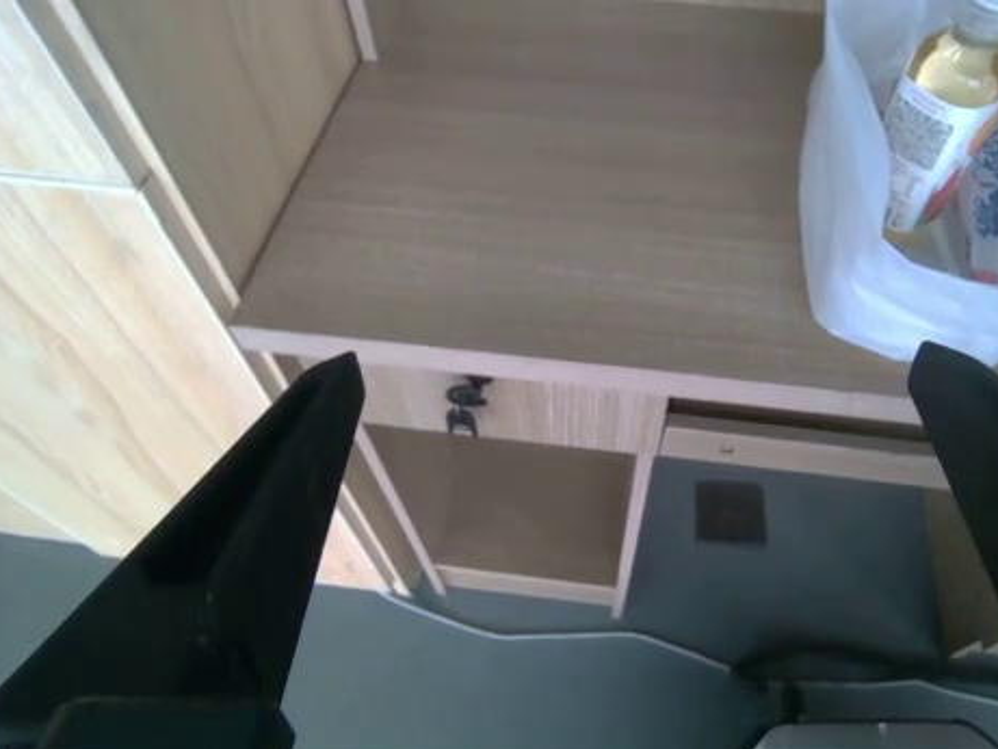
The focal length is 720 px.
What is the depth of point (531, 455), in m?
1.06
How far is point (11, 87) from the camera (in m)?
0.35
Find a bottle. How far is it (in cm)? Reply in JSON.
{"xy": [960, 76], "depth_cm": 42.8}
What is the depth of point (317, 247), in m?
0.52
